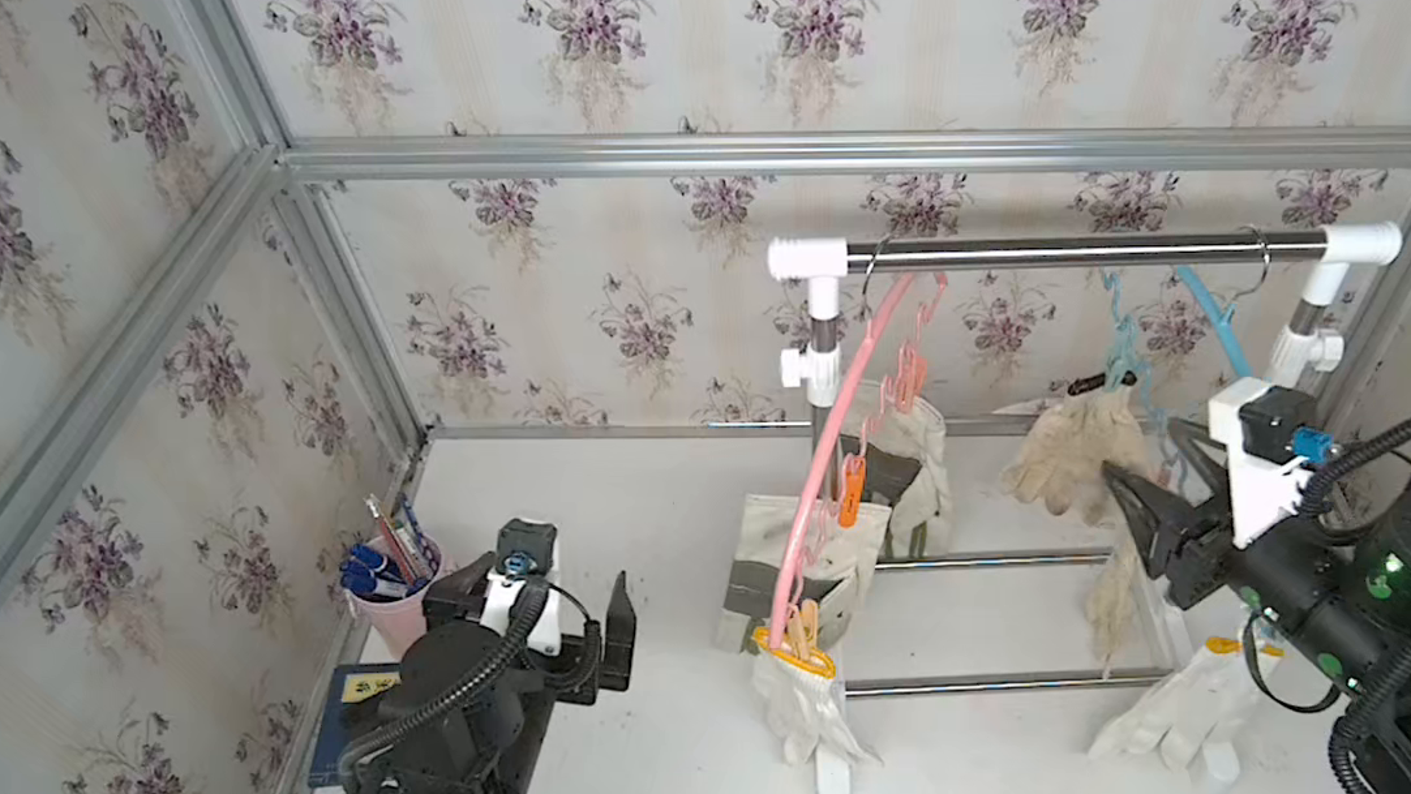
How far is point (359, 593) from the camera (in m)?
0.93
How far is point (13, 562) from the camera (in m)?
0.62
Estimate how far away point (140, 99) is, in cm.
79.8
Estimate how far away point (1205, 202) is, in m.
1.06
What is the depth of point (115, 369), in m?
0.72
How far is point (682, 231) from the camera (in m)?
1.07
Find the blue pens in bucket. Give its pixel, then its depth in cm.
(399, 561), 98.3 cm
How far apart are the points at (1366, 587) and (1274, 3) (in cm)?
67.8
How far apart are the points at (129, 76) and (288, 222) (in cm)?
21.4
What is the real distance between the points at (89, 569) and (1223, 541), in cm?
83.1
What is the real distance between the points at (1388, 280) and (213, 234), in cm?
120.2
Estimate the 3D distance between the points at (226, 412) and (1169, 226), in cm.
99.9
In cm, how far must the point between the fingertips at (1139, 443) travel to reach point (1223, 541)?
10.8
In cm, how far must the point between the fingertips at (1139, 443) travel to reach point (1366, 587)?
18.4
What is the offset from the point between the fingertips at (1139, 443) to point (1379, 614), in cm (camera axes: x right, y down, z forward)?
7.4, 9.8, -14.9
